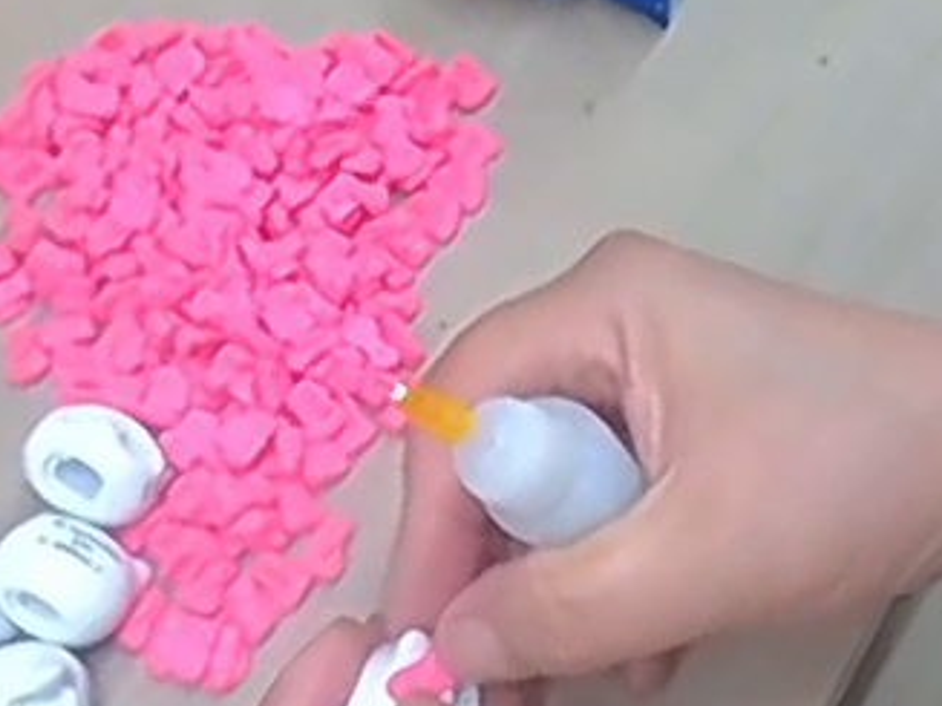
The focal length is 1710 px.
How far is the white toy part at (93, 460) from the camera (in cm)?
32.4
